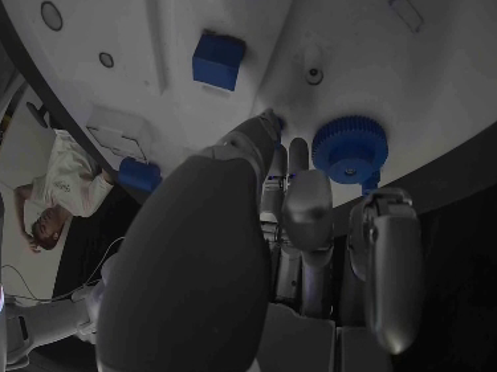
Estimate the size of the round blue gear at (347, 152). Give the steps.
Real size ≈ 4.8 cm
Edges: (338, 182), (360, 116)
Size in pixels = √((360 − 338)² + (182 − 116)²) = 70 px
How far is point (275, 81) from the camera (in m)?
0.102
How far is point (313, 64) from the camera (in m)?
0.074
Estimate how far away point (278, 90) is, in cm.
10.8
